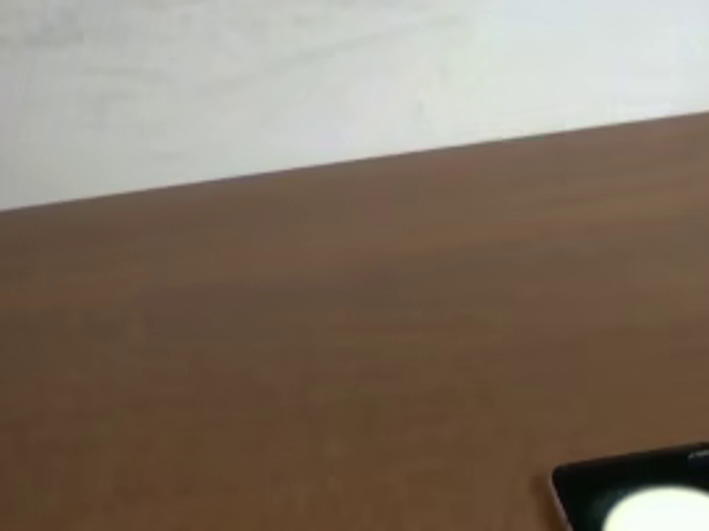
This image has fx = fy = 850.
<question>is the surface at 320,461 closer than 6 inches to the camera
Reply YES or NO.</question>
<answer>NO</answer>
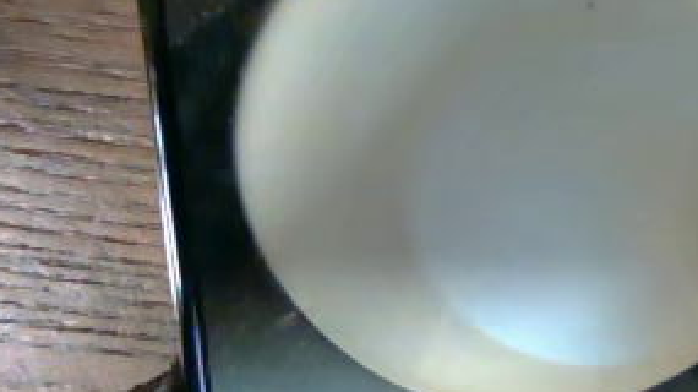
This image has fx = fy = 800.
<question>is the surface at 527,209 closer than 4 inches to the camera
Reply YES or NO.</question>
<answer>YES</answer>
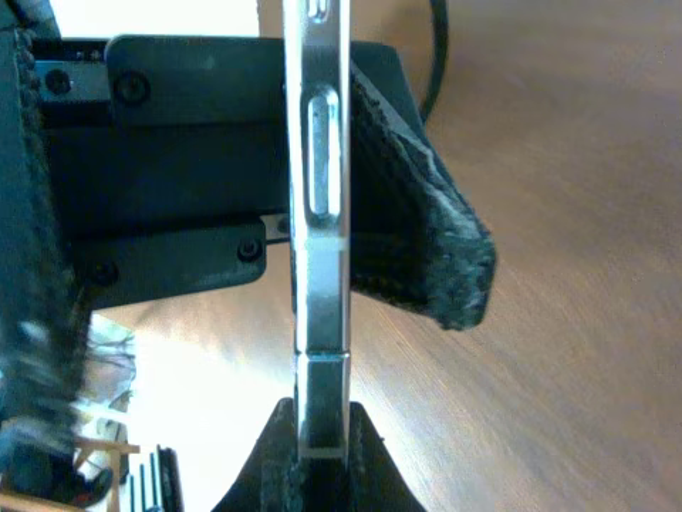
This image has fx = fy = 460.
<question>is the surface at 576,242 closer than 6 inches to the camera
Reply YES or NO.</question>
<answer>NO</answer>
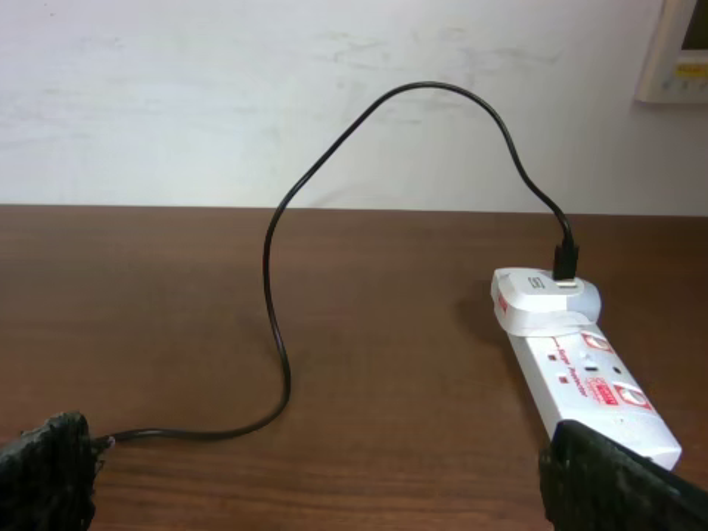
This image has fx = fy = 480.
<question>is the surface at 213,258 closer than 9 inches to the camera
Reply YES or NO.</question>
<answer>NO</answer>
